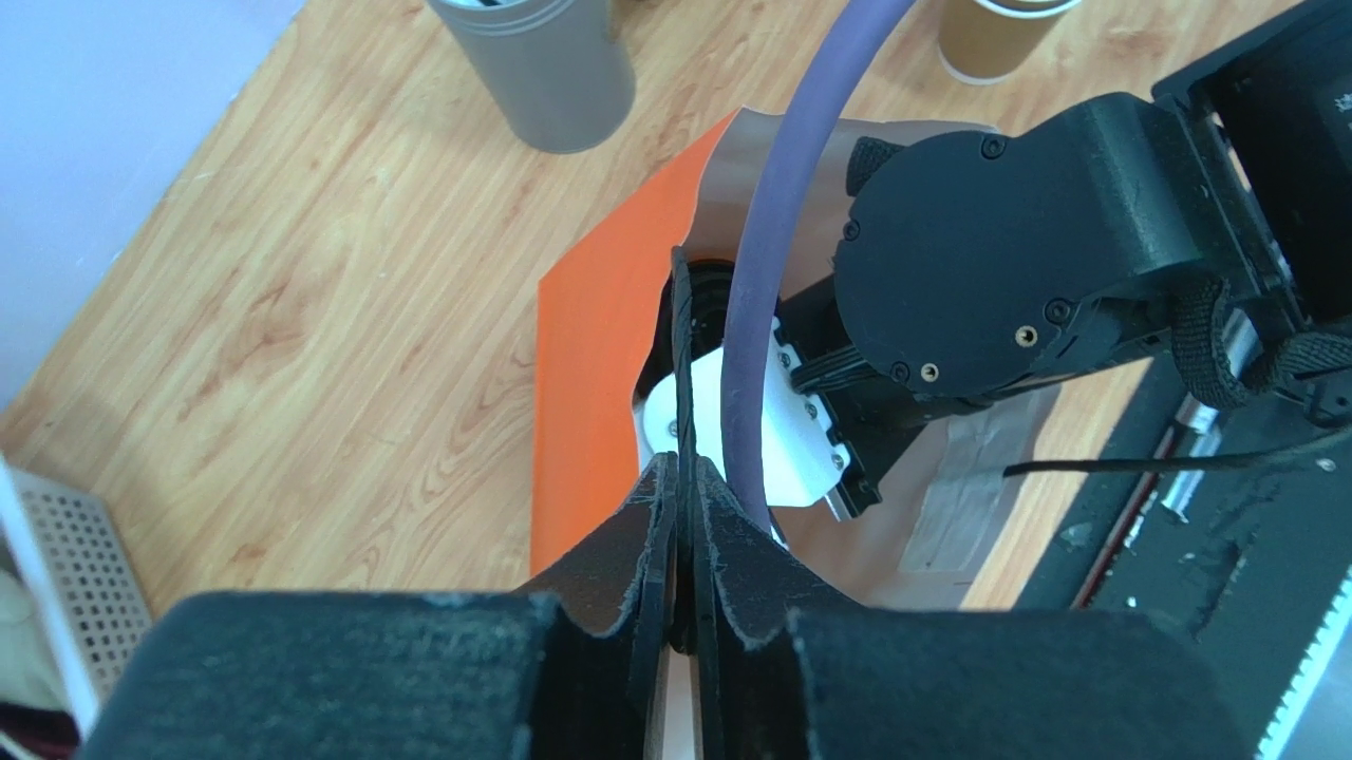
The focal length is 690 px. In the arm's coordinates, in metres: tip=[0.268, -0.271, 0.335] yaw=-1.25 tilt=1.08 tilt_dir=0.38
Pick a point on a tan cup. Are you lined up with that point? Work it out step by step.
Tan cup: at (1011, 33)
Spot straight below the gripper: (740, 511)
Error right in the image ≈ 0.176 m
Error up in the image ≈ 0.296 m
Image right, in the arm's axes = (cos(yaw), sin(yaw)) = (cos(-1.25), sin(-1.25)) = (0.315, -0.949)
Image up, in the arm's axes = (-sin(yaw), cos(yaw)) = (0.949, 0.315)
Move = error right × image right + error up × image up = 0.176 × (0.315, -0.949) + 0.296 × (0.949, 0.315) = (0.336, -0.074) m
Goal = tip + move = (0.268, -0.271) + (0.336, -0.074) = (0.604, -0.345) m
Distance to move = √(0.336² + (-0.074)²) = 0.344 m
Lined up (within 0.02 m)? 0.344 ≥ 0.02, so no
